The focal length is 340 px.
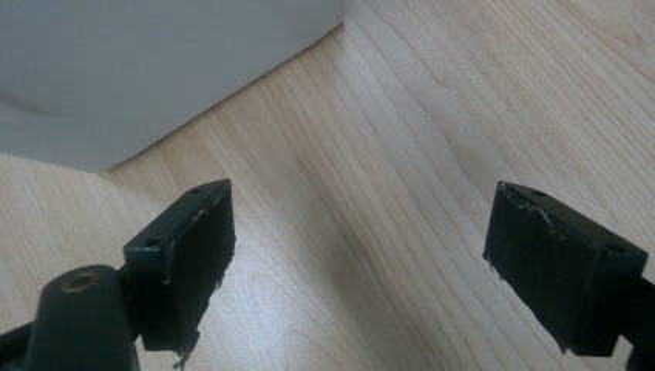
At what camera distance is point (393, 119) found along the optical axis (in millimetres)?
168

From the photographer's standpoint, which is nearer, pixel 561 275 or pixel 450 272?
pixel 561 275

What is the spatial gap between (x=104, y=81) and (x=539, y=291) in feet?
0.466

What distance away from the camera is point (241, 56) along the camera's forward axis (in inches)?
5.70

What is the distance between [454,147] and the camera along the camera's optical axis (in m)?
0.164

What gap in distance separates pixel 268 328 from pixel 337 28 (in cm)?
15.4

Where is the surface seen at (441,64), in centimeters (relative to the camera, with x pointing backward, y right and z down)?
(-17.1, 5.8, -6.2)

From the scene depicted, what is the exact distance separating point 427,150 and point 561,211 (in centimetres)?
9.1

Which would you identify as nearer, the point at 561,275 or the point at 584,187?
the point at 561,275

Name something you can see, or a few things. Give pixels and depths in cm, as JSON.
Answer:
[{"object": "white box", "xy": [156, 70], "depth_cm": 12.2}]

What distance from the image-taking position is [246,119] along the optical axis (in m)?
0.171

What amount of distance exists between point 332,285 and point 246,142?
81 mm

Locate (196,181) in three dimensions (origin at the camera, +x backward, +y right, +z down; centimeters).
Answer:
(-16.7, -6.5, -0.2)

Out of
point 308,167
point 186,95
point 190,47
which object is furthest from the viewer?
point 308,167

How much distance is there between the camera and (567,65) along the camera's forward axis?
16.8 cm

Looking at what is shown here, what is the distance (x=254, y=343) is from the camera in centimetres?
15.4

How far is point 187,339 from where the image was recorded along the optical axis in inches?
2.77

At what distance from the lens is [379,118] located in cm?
16.8
